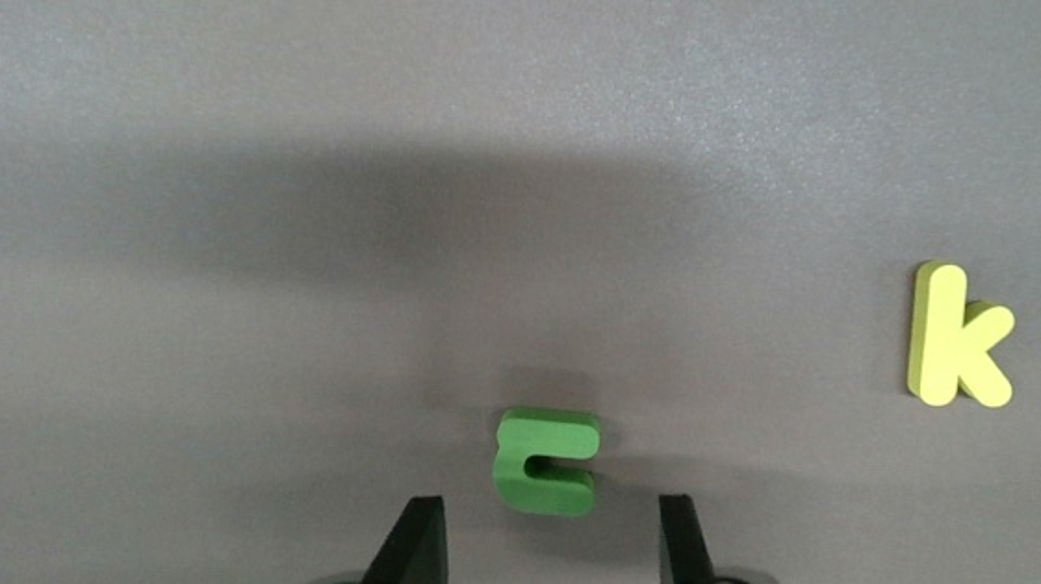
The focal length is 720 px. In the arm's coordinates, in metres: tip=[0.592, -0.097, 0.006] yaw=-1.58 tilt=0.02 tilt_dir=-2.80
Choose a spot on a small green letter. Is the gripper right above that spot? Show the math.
Small green letter: at (533, 432)
Spot straight below the gripper: (551, 517)
Offset right in the image ~ -0.003 m
Offset up in the image ~ 0.022 m
Image right, in the arm's axes = (cos(yaw), sin(yaw)) = (cos(-1.58), sin(-1.58)) = (-0.009, -1.000)
Image up, in the arm's axes = (-sin(yaw), cos(yaw)) = (1.000, -0.009)
Move = offset right * image right + offset up * image up = -0.003 * (-0.009, -1.000) + 0.022 * (1.000, -0.009) = (0.022, 0.003) m
New position = tip + move = (0.592, -0.097) + (0.022, 0.003) = (0.614, -0.094) m
Distance to move = sqrt(0.022**2 + 0.003**2) = 0.022 m
Lined up (within 0.02 m)? 0.022 >= 0.02, so no
